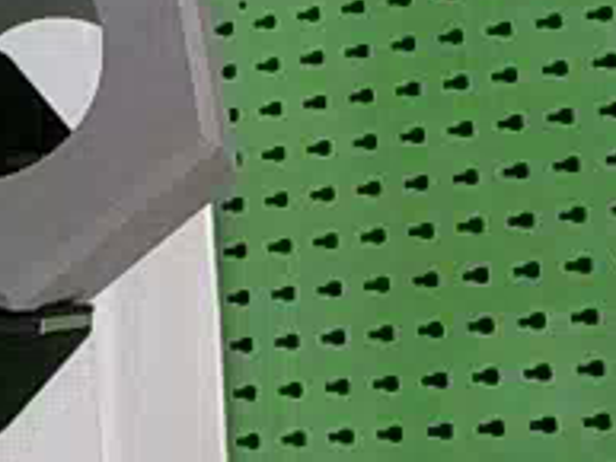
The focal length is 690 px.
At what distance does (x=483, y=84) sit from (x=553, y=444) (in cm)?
35.4

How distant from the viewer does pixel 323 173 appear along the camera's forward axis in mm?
720

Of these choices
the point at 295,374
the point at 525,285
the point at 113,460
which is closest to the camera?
the point at 113,460

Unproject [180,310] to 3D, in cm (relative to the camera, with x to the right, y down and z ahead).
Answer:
(-12.0, 7.6, 67.0)

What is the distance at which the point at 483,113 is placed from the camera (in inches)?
26.63

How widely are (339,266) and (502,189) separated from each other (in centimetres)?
17.9

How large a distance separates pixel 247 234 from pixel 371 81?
0.206 meters

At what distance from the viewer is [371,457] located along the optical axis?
0.665m

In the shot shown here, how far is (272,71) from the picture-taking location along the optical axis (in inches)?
30.05

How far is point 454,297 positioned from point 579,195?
0.153 m

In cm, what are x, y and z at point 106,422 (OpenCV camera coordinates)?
(-15.2, 14.6, 53.6)

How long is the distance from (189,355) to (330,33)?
0.358m

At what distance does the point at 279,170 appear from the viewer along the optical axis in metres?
0.737

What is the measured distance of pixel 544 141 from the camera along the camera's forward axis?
2.139ft

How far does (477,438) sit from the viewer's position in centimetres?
63.7

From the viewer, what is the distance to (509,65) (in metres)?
0.672

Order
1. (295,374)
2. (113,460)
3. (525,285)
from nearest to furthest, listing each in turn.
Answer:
(113,460)
(525,285)
(295,374)

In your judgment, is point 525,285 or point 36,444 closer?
point 36,444

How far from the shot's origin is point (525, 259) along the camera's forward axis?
2.107ft

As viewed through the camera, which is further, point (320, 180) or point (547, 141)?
point (320, 180)

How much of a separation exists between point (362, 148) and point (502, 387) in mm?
278

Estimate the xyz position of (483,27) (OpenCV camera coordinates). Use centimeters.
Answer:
(17.5, -20.4, 67.6)
